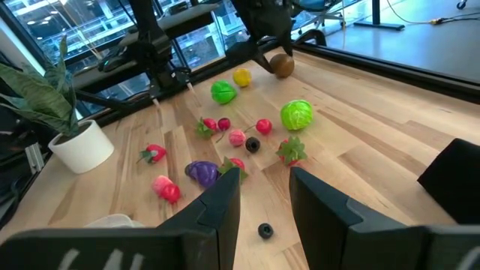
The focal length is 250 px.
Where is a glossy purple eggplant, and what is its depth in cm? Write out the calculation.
Location: (200, 169)
Endpoints: (196, 180), (209, 161)
Apparent size = √((209 - 196)² + (180 - 161)²) = 23 px
True size ≈ 3.2 cm
Depth = focal length · true size / apparent size = 250 · 3.2 / 23 = 34.8 cm
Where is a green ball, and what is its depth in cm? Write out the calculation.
Location: (295, 112)
Endpoints: (280, 115), (312, 115)
Apparent size = 312 - 280 = 32 px
True size ≈ 4.6 cm
Depth = focal length · true size / apparent size = 250 · 4.6 / 32 = 35.9 cm
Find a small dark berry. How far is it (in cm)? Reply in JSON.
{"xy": [252, 143], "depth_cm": 36.8}
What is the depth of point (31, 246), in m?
0.036
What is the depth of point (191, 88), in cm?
69.4
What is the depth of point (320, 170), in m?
0.300
